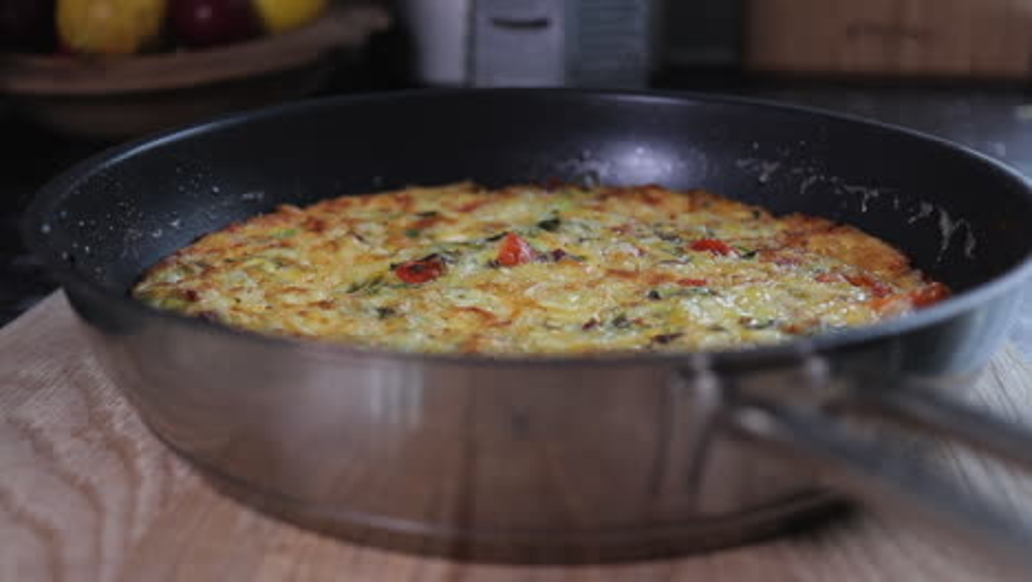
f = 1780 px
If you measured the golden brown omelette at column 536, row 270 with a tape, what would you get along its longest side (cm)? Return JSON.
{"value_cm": 23.0}
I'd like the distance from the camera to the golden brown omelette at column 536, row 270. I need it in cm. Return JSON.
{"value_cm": 51.1}
